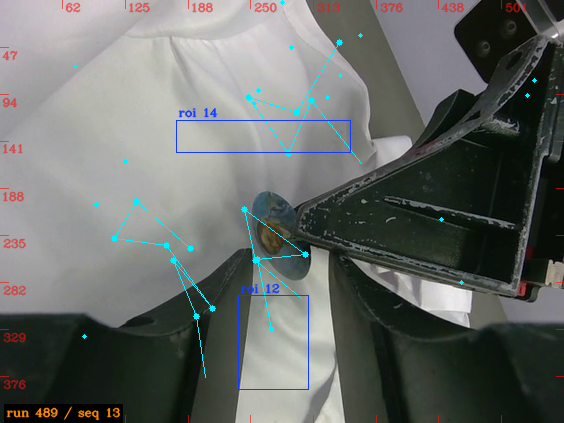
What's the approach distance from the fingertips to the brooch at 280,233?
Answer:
0.007 meters
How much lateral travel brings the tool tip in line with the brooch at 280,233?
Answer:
0.004 meters to the left
